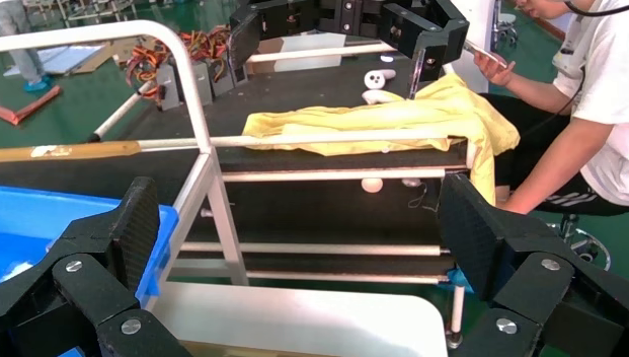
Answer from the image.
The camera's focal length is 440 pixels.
Depth estimate for the spot at x=10, y=125, please.
A) 87.4 inches
B) 135.5 inches

B)

Which is more close to camera, the spot at x=291, y=19 or the spot at x=355, y=340?
A) the spot at x=355, y=340
B) the spot at x=291, y=19

B)

Can you tell how far the spot at x=408, y=153 is from the camera?
A) 19.0 inches
B) 46.1 inches
C) 29.6 inches
D) 71.9 inches

B)

Which is farther away in this picture, the spot at x=385, y=312 or the spot at x=372, y=129?
A) the spot at x=385, y=312
B) the spot at x=372, y=129

B)

In this picture, how far from the camera is the spot at x=358, y=9?
A) 12.3 inches
B) 40.7 inches
C) 22.4 inches

A)

Please give distance of the spot at x=385, y=312 from the spot at x=358, y=9.
A) 11.0 inches
B) 22.4 inches

B)

